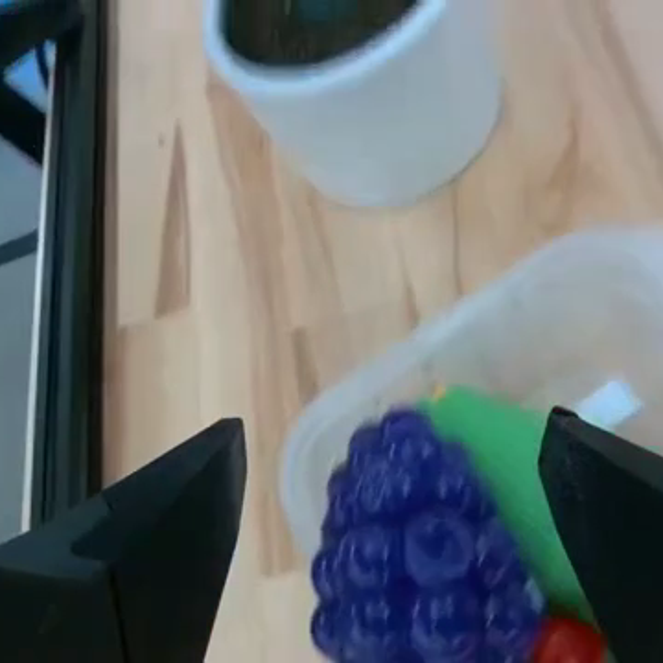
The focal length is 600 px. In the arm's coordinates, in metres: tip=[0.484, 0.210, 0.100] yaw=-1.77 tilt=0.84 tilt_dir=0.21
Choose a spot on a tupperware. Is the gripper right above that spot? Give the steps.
Tupperware: at (662, 302)
Spot straight below the gripper: (437, 472)
Offset right in the picture: about 0.062 m
Offset up in the picture: about 0.061 m
Picture right, in the arm's axes = (cos(yaw), sin(yaw)) = (cos(-1.77), sin(-1.77)) = (-0.198, -0.980)
Picture up, in the arm's axes = (-sin(yaw), cos(yaw)) = (0.980, -0.198)
Move = offset right * picture right + offset up * picture up = 0.062 * (-0.198, -0.980) + 0.061 * (0.980, -0.198) = (0.048, -0.073) m
Target = tip + move = (0.484, 0.210) + (0.048, -0.073) = (0.532, 0.137) m
Length of the move = sqrt(0.048^2 + (-0.073)^2) = 0.087 m
Lined up (within 0.02 m)? 0.087 >= 0.02, so no
